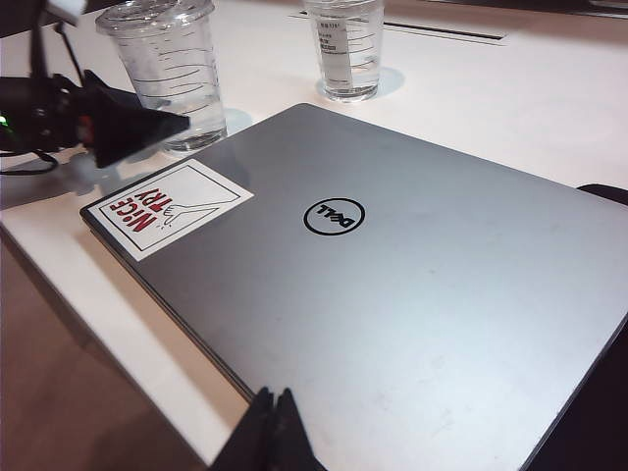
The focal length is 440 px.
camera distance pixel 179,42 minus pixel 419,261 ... 0.11 metres
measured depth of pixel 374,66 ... 0.47 metres
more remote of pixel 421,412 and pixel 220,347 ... pixel 220,347
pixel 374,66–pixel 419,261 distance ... 0.29 metres
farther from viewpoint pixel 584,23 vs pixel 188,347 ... pixel 584,23
